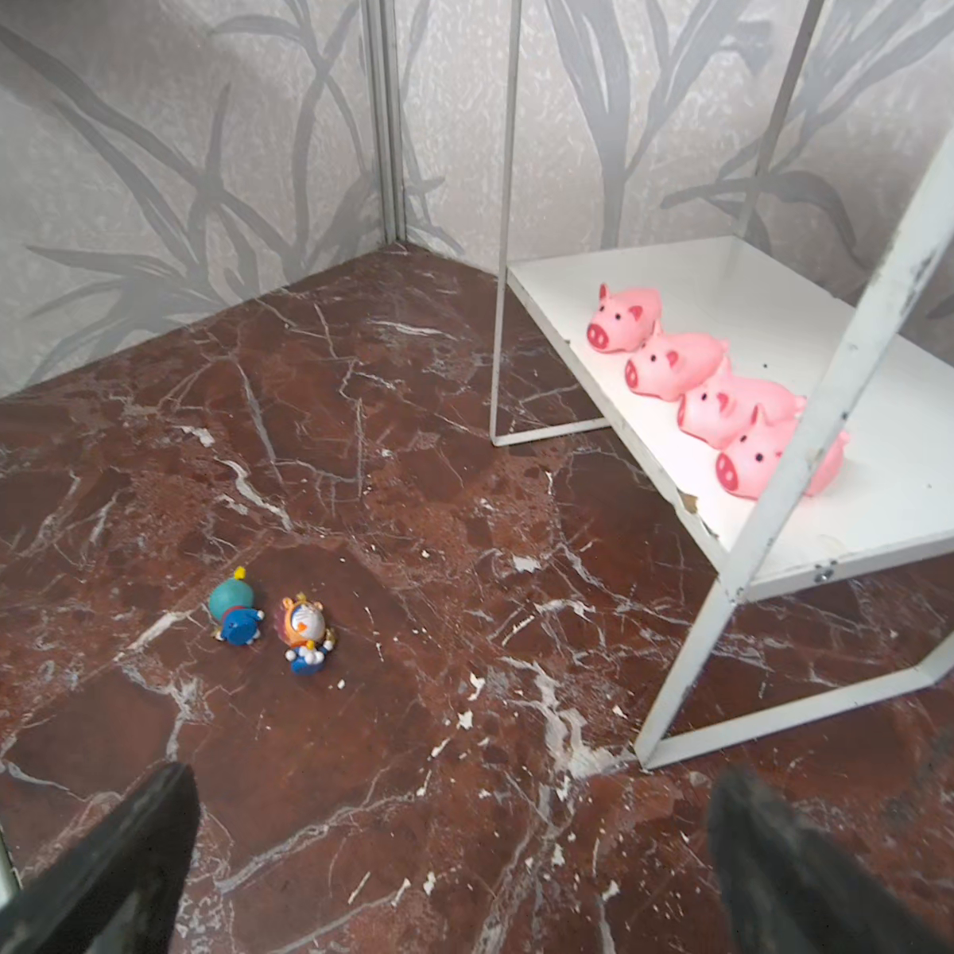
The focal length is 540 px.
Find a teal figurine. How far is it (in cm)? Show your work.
Position in the image: (228, 604)
Endpoints: (222, 583), (248, 644)
Apparent size = √((248 − 222)² + (644 − 583)²) = 66 px
Real size ≈ 4.4 cm
Distance from the camera = focal length × real size ÷ apparent size = 540 × 4.4 ÷ 66 = 36.0 cm
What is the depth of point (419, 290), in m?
0.757
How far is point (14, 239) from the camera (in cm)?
59.2
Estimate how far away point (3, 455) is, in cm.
52.0
